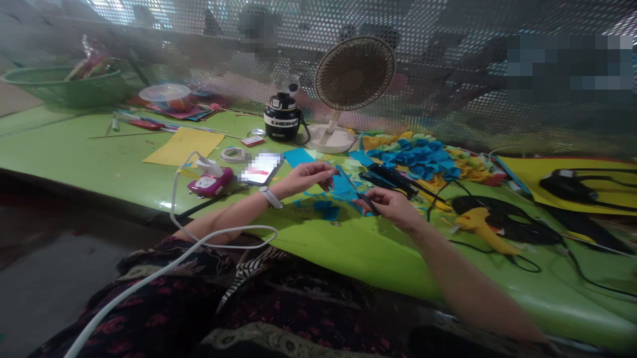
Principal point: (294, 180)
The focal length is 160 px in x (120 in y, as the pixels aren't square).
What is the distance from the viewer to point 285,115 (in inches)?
18.50

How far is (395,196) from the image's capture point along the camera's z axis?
26.7 cm

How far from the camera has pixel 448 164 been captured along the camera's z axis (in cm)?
44.4

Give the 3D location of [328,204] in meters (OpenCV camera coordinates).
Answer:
(0.076, 0.070, 0.342)

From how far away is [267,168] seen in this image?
431mm

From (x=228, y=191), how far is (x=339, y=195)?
0.270m

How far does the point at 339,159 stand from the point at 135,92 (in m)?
0.890

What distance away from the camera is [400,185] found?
397 mm

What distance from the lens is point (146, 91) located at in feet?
1.807

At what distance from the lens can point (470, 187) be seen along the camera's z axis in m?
0.476

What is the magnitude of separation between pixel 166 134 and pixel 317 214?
1.951ft

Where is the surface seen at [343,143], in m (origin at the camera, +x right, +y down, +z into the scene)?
(0.167, -0.170, 0.527)

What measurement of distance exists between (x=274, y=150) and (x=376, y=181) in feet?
1.068

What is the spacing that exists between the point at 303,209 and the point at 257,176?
0.540 ft

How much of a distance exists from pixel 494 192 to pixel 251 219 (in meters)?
0.694

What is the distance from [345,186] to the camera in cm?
41.6

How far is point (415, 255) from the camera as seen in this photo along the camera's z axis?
0.273 m

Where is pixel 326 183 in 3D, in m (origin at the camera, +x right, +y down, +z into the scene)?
(0.062, 0.008, 0.302)
